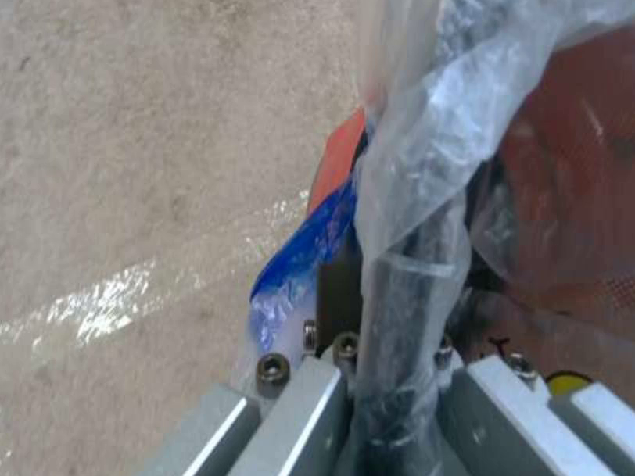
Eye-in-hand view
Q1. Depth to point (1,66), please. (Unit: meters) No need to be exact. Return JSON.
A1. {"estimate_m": 0.40}

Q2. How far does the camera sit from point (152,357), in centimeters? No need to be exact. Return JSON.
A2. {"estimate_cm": 40}

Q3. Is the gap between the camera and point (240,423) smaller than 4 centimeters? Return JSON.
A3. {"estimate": false}

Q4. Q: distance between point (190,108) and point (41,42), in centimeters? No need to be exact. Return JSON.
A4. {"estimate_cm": 16}

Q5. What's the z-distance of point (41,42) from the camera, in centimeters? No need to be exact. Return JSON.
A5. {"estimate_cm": 41}

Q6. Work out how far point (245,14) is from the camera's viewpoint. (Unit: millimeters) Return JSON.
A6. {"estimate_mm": 460}

